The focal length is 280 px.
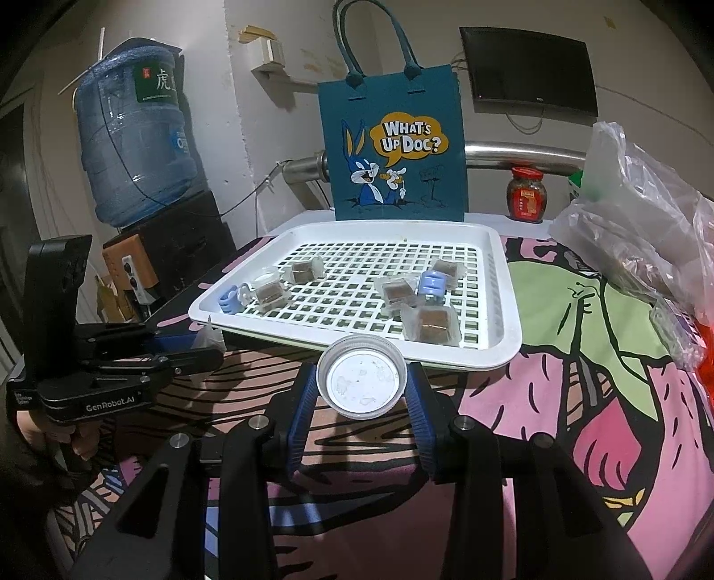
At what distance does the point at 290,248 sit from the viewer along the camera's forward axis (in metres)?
0.420

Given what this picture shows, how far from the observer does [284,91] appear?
21.99 inches

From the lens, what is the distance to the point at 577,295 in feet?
0.774

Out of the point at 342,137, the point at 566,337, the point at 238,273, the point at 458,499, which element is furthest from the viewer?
the point at 342,137

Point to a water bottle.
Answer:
(134,134)

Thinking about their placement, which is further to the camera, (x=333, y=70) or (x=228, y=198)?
(x=333, y=70)

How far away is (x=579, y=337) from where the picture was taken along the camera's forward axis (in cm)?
19.0

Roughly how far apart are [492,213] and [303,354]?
0.474 m

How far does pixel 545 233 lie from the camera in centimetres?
39.6

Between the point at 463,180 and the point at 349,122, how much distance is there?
0.237m

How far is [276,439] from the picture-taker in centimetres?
7.1

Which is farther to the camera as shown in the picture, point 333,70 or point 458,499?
point 333,70

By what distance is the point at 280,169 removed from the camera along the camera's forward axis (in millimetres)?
613

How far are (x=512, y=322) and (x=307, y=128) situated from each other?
77.0 cm

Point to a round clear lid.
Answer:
(362, 377)

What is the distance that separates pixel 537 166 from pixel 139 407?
0.670 meters

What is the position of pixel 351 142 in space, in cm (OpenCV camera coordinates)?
(-1.5, -29.8, 46.3)

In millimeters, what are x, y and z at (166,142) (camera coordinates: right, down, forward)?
(-381, -310, 376)

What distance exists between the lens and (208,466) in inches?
2.38
